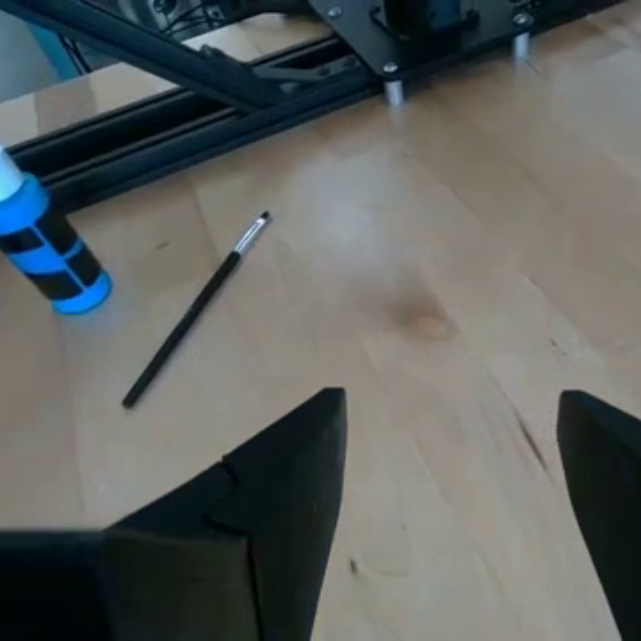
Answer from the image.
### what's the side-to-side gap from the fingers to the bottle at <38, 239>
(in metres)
That's 0.192m to the left.

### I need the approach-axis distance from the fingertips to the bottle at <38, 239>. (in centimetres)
Approximately 18.3cm.

